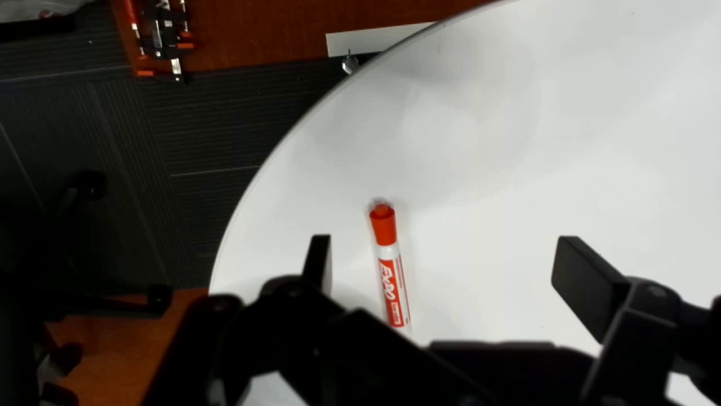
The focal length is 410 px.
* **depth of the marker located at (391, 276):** 30.8 cm
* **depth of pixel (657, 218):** 30.4 cm
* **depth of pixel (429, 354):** 8.4 cm
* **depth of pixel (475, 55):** 23.0 cm
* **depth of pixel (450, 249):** 31.4 cm
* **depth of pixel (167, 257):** 115.8 cm
